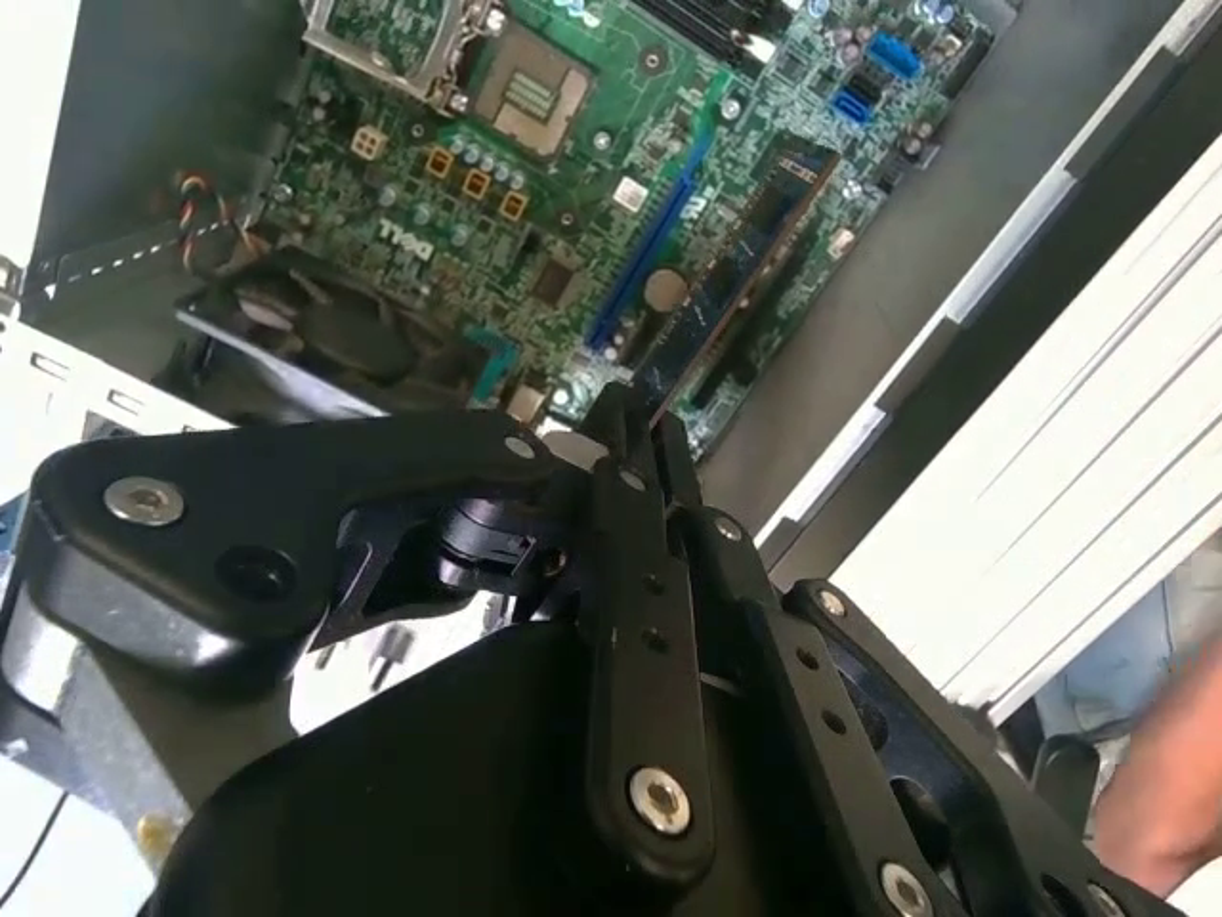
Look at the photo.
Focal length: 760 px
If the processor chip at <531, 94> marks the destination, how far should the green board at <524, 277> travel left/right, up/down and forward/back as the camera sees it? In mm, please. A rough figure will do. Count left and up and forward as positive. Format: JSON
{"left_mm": -7, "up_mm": 71, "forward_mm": -37}
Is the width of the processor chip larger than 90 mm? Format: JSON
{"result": false}
